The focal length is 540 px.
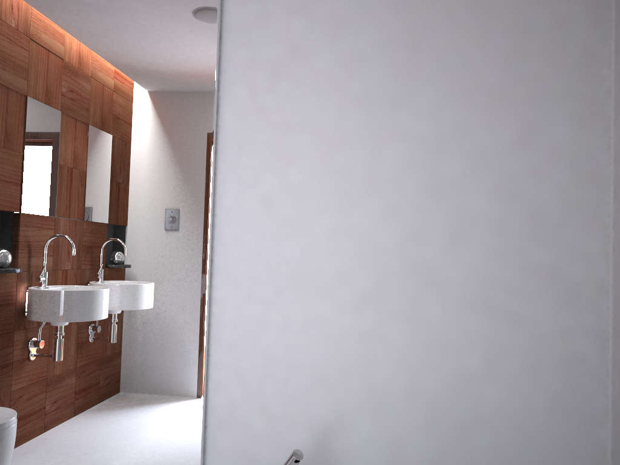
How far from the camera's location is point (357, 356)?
1.44 m

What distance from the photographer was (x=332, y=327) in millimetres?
1447

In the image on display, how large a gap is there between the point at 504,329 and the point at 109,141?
1.19 meters

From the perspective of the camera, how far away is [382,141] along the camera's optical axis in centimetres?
145

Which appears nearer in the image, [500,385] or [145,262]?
[500,385]

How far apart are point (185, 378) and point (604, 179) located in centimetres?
122

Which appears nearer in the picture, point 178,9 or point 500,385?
point 500,385

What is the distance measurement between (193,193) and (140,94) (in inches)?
12.8

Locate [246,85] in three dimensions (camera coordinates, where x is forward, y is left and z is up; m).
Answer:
(1.51, 0.18, 0.41)

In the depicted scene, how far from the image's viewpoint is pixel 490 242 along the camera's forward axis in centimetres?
141

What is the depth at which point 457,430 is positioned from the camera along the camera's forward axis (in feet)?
4.58

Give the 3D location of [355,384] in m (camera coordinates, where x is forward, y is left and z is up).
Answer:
(1.43, -0.12, -0.41)

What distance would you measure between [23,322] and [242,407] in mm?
674

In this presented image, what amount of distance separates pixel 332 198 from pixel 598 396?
2.78ft

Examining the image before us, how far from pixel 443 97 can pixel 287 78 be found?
428 millimetres

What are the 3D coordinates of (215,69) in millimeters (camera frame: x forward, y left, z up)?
(1496, 264, 455)

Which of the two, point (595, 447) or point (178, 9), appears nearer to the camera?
point (595, 447)

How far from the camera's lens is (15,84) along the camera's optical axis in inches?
61.7

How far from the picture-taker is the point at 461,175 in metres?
1.42

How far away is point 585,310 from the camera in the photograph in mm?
1373

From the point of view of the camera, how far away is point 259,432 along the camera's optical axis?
146 cm
